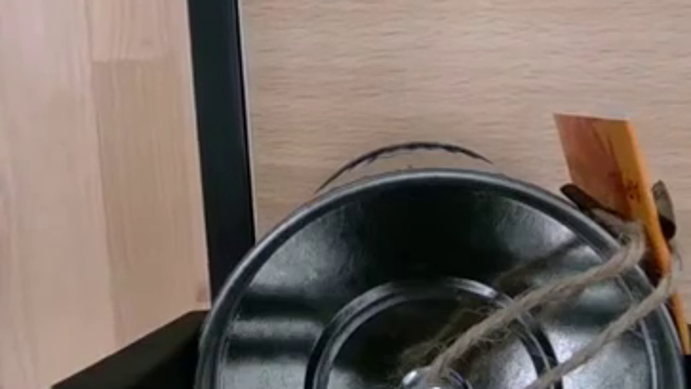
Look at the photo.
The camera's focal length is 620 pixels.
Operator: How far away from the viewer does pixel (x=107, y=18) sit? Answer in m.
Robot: I'd say 0.336 meters.
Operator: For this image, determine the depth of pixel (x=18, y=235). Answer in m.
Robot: Somewhere near 0.344 meters.
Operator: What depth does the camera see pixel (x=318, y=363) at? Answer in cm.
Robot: It's 8.9 centimeters away.
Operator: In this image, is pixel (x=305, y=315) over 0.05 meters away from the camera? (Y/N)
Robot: Y.
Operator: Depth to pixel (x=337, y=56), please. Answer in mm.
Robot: Its depth is about 182 millimeters.
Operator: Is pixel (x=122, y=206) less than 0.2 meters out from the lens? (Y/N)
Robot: N.
